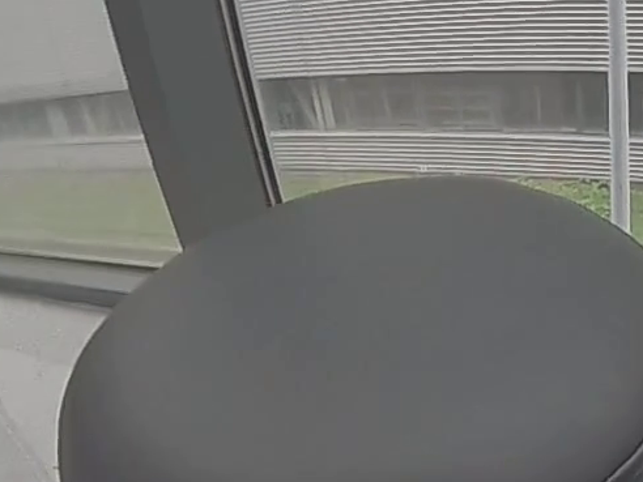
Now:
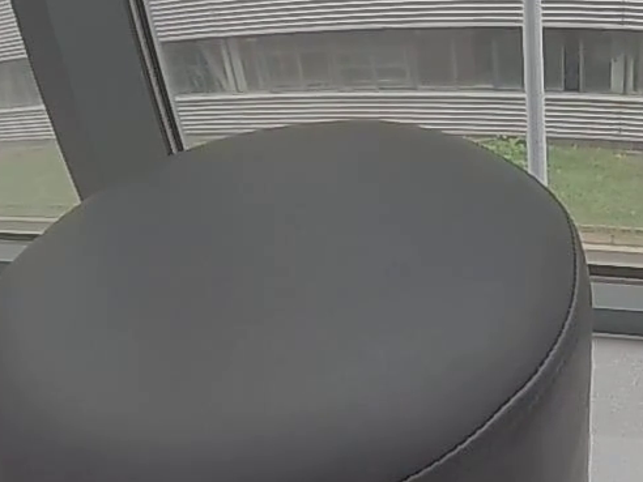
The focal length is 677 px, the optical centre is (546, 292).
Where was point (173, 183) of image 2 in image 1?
[278, 236]
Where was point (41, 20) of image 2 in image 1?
[142, 55]
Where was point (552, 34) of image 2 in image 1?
[637, 79]
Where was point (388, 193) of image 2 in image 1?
[493, 254]
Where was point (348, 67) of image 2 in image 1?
[442, 115]
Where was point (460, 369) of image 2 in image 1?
[567, 438]
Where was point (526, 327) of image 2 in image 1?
[631, 397]
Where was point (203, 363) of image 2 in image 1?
[311, 419]
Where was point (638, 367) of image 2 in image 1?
out of view
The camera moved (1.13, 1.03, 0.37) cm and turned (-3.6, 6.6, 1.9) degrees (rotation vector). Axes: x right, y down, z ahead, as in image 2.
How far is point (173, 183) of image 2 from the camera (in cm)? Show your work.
In image 1: (278, 236)
Lens distortion: too large to triangulate
Estimated depth ≈ 35.3 cm
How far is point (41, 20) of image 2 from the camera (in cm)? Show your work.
In image 1: (142, 55)
Lens distortion: too large to triangulate
Estimated depth ≈ 67.2 cm
